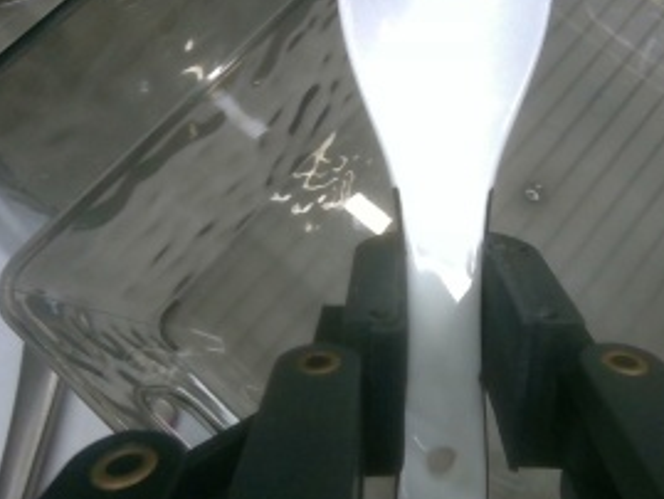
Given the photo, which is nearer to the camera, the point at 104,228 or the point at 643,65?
the point at 104,228

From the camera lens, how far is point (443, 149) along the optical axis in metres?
0.09

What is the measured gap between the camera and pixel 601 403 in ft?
0.19

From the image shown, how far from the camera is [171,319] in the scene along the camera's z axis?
19.9 centimetres

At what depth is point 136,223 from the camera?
0.502 feet

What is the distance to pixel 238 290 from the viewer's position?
0.20 metres

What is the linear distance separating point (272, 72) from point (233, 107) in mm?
15

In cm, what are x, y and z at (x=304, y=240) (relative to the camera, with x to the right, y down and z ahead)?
(-0.9, -0.3, 20.0)

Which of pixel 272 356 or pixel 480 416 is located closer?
pixel 480 416

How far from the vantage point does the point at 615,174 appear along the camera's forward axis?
0.632 ft

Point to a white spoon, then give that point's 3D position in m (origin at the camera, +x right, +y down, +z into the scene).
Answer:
[440, 80], at (0.018, -0.028, 0.086)

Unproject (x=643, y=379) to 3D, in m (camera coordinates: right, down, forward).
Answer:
(0.037, 0.015, 0.060)

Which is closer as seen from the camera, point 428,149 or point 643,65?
point 428,149

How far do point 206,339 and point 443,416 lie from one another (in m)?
0.13

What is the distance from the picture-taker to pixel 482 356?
86 mm

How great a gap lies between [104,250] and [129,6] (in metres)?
0.07

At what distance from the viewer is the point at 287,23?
144 millimetres

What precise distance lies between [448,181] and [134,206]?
0.09 meters
